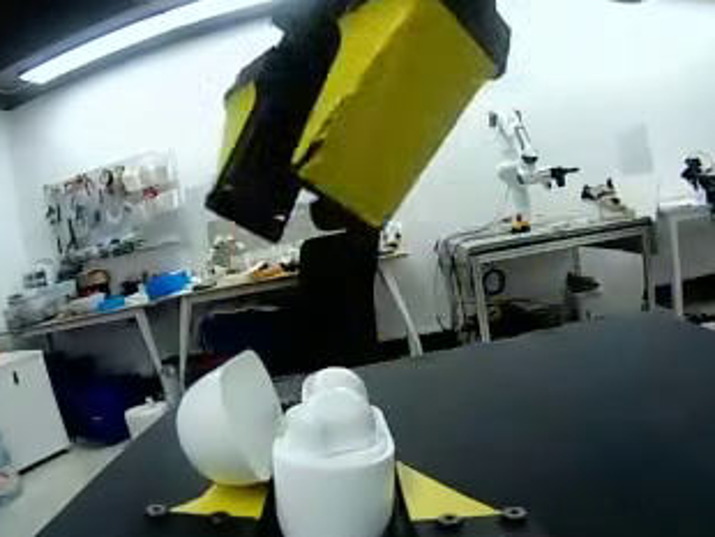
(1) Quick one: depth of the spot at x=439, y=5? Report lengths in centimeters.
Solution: 7.6 cm
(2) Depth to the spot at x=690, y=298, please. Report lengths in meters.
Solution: 3.057 m
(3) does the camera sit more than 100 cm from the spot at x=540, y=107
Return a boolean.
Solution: True
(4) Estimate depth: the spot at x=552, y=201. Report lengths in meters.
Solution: 2.759 m
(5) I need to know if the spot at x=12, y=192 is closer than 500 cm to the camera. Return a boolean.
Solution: True
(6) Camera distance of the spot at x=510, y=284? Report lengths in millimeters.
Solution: 2985 mm
